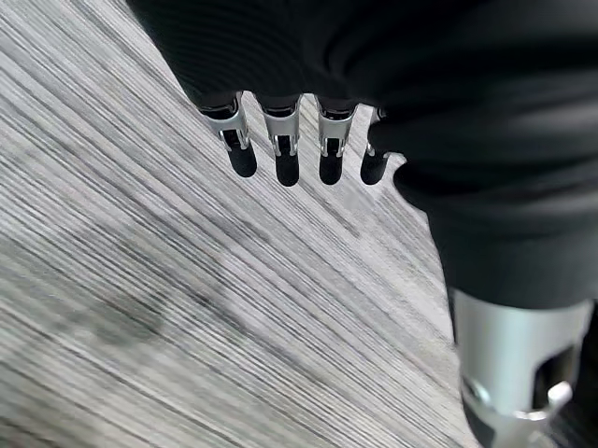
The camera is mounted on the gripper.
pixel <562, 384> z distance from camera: 6.5 cm.
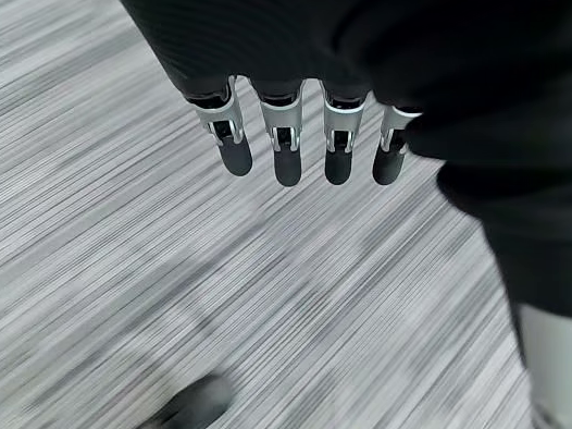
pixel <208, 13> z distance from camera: 6.9 cm.
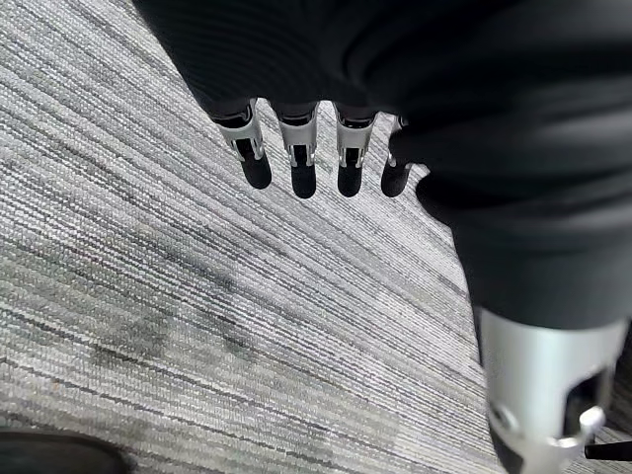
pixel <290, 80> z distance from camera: 8.0 cm.
